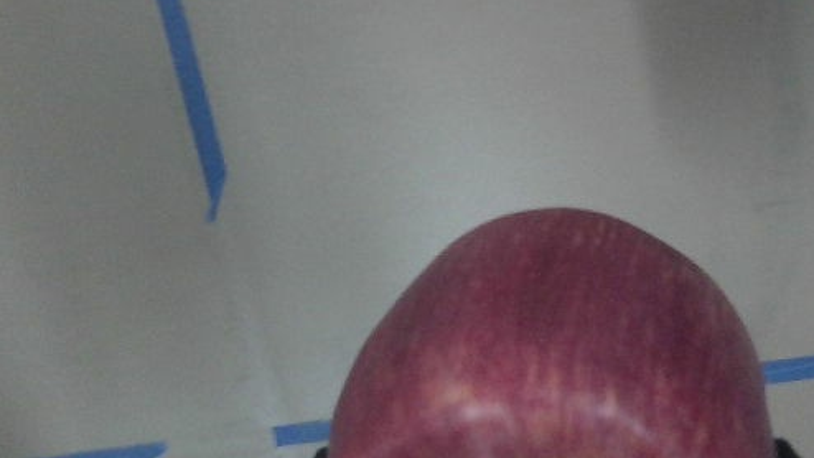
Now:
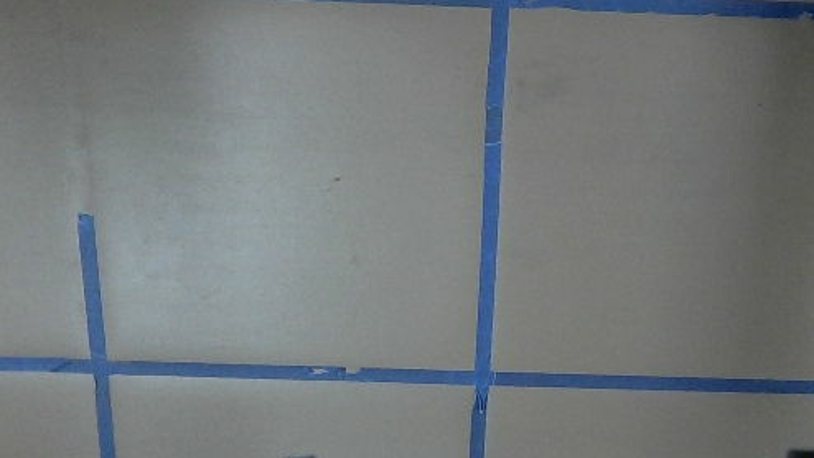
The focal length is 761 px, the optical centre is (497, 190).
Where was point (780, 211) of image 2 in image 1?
out of view
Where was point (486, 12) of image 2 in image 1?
out of view
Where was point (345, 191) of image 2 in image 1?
out of view
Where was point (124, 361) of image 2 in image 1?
out of view
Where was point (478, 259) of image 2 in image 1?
out of view
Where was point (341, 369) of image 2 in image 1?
out of view
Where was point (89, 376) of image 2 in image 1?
out of view
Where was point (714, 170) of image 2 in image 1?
out of view
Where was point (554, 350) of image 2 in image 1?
out of view
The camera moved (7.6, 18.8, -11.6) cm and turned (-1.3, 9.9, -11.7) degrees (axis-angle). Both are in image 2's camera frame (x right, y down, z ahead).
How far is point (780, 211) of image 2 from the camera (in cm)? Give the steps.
In image 1: out of view, so can't triangulate
Estimated depth ≈ 46.6 cm
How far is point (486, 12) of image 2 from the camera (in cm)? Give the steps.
In image 1: out of view, so can't triangulate
Estimated depth ≈ 43.2 cm
